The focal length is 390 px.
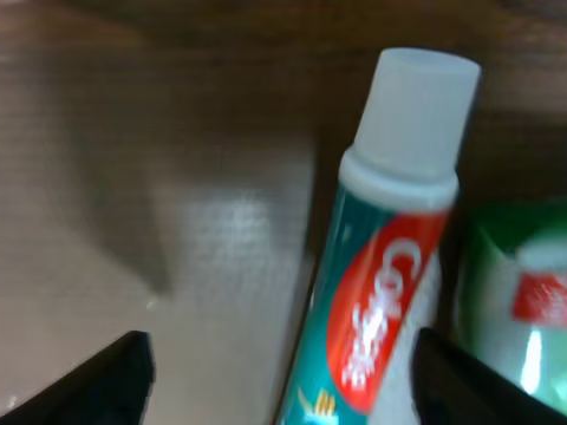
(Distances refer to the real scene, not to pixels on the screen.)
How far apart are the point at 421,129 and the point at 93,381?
0.070m

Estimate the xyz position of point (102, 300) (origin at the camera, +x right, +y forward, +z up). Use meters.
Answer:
(-0.053, 0.110, -0.026)

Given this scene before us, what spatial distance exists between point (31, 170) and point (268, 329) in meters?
0.076

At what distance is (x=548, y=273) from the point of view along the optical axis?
0.228 ft

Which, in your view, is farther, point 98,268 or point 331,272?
point 98,268

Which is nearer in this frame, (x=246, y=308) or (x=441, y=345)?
(x=441, y=345)

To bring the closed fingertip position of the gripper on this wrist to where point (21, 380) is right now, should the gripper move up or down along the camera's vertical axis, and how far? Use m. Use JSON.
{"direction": "down", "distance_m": 0.025}

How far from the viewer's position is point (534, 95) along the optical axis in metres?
0.078

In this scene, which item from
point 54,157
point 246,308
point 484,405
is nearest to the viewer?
point 484,405

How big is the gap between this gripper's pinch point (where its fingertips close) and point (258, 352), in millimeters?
26

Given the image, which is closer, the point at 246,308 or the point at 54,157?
the point at 54,157

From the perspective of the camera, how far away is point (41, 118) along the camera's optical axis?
8.2 centimetres

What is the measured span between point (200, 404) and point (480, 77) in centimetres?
13.0

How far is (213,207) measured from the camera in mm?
93

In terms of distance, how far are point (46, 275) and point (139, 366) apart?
1.67 inches

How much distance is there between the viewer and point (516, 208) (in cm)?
8.8

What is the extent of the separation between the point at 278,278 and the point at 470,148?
0.056m

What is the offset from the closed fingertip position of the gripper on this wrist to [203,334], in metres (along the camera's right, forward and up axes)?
(-0.021, 0.021, -0.003)

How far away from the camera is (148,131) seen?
0.274ft

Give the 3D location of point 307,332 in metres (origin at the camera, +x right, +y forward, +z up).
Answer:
(0.006, 0.094, -0.029)

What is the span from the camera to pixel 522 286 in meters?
0.071

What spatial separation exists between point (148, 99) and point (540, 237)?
0.268 ft

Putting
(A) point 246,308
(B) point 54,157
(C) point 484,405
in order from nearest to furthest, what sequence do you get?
(C) point 484,405
(B) point 54,157
(A) point 246,308

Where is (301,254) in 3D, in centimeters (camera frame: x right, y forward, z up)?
(0.5, 10.0, -1.1)

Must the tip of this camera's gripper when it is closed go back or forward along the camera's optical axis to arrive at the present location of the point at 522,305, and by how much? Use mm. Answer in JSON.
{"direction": "back", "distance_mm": 23}

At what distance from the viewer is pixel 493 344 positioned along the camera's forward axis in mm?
79

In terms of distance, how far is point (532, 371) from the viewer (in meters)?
0.079
